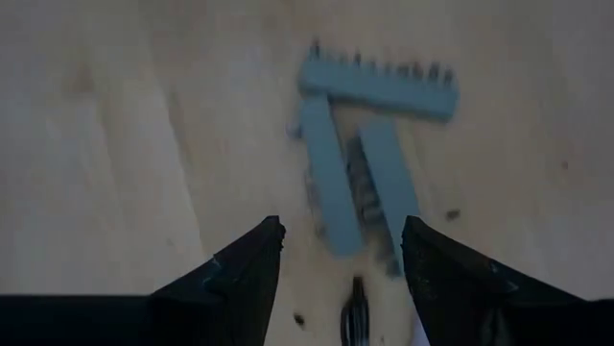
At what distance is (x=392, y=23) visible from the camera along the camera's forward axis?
0.180m

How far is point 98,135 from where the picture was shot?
19.5cm

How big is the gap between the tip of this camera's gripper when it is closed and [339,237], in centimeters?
6.0

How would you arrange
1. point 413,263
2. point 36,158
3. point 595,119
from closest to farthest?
1. point 413,263
2. point 595,119
3. point 36,158

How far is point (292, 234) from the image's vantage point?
17.7 centimetres

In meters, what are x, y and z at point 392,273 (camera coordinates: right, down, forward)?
(0.046, 0.054, 0.169)

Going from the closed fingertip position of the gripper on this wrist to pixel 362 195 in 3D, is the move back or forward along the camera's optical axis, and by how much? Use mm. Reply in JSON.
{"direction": "forward", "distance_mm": 62}

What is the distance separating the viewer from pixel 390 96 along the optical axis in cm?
16.9

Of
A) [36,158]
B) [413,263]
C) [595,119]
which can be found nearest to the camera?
[413,263]

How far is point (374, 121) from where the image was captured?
0.560ft

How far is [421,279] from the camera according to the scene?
3.43 inches

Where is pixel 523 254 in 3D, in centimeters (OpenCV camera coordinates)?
(11.3, 4.2, 16.3)

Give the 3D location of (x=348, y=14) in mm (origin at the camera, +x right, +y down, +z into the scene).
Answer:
(23, -93, 183)

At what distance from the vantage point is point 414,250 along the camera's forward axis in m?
0.091

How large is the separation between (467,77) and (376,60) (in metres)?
0.051

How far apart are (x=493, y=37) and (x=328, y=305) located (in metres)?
0.175

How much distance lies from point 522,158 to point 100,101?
0.253 meters

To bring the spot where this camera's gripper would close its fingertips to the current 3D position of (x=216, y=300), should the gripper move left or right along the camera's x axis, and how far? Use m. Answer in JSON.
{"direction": "left", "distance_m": 0.027}

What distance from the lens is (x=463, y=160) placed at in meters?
0.170

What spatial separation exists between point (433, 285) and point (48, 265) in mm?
227

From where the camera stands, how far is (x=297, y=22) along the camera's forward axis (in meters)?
0.186

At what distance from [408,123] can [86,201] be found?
200mm

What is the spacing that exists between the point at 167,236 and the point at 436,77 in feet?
0.594

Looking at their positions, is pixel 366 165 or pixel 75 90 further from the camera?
pixel 75 90

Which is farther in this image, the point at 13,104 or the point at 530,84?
the point at 13,104

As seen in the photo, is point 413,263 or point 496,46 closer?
point 413,263

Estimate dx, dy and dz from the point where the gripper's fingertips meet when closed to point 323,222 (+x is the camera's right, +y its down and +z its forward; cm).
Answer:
(-0.3, 0.8, 5.9)
